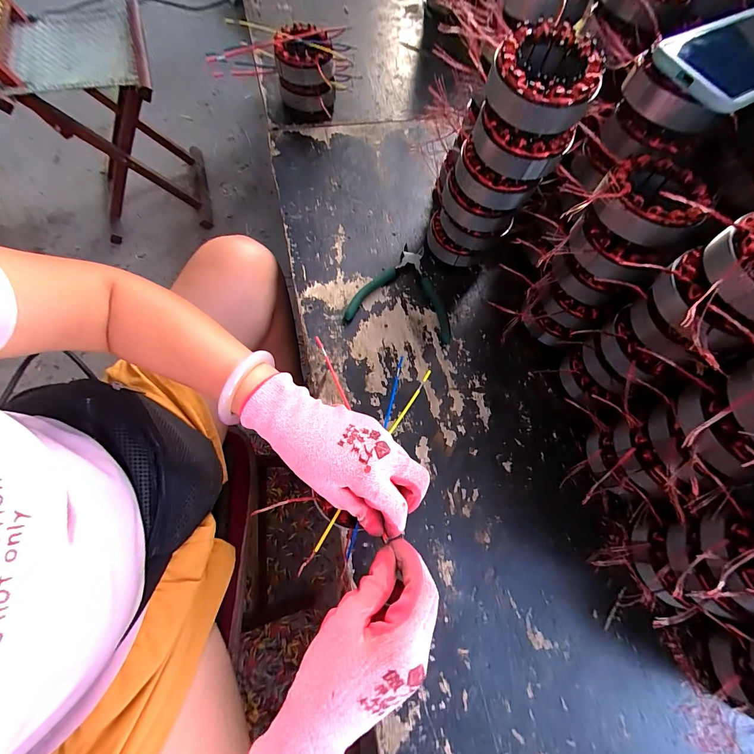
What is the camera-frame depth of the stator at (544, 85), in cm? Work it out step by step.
Edge pixels: (486, 79), (602, 79)
True size parallel to the image plane ≈ 9.9 cm
Size in pixels = 602 − 486 = 116 px
Focal length ≈ 340 px
Depth = focal length × true size ÷ size in pixels = 340 × 9.9 ÷ 116 = 29.0 cm
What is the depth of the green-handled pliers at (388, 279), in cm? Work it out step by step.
Edge pixels: (342, 316), (448, 316)
True size parallel to the image plane ≈ 14.0 cm
Size in pixels = 448 − 342 = 106 px
Depth = focal length × true size ÷ size in pixels = 340 × 14.0 ÷ 106 = 44.9 cm
